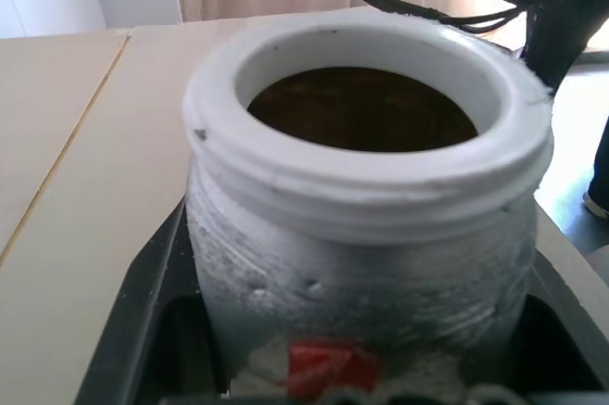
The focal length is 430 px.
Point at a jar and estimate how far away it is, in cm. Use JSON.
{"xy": [289, 241], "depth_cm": 5.4}
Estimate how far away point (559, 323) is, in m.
0.061
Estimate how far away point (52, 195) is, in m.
0.338
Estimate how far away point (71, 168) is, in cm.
36.6
